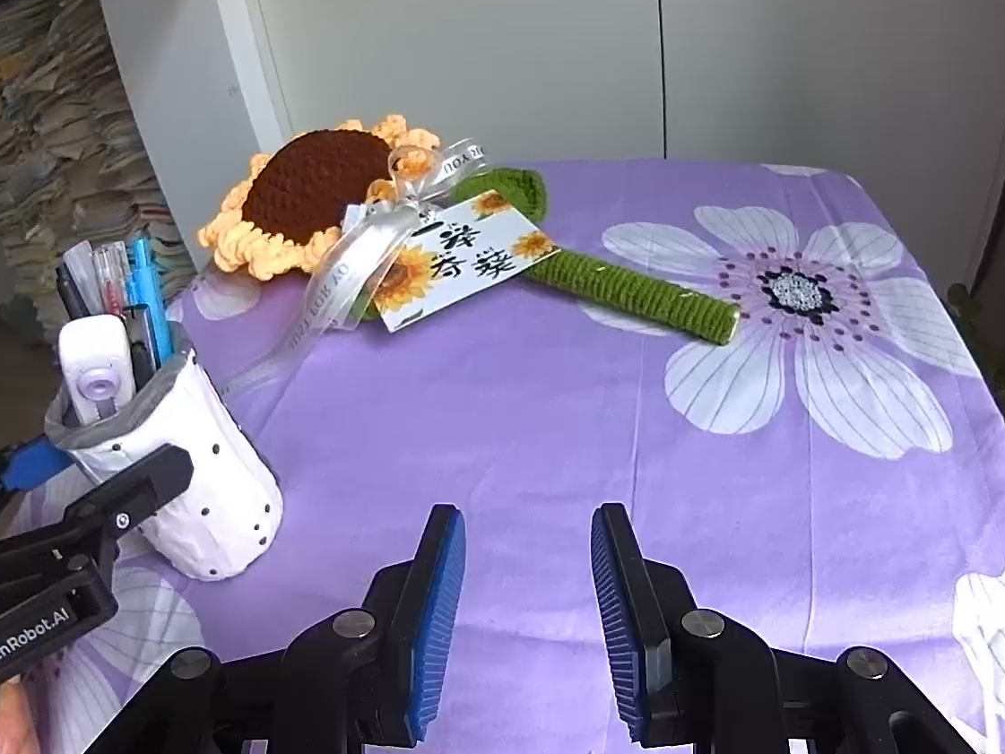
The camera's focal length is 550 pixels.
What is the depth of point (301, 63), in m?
0.623
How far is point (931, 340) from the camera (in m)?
0.263
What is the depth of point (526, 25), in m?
0.566
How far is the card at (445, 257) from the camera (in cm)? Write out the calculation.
Actual size ≈ 10.1 cm
Edges: (378, 289), (527, 219)
Apparent size = √((527 − 378)² + (289 − 219)²) = 165 px
Distance from the camera = focal length × actual size ÷ apparent size = 550 × 10.1 ÷ 165 = 33.7 cm
